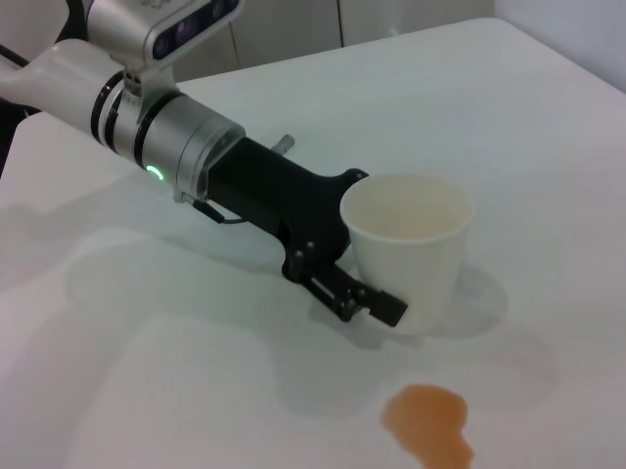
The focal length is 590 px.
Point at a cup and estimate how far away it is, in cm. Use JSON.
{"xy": [407, 222], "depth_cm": 37.3}
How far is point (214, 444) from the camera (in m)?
0.332
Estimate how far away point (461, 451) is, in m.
0.315
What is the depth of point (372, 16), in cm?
143.1
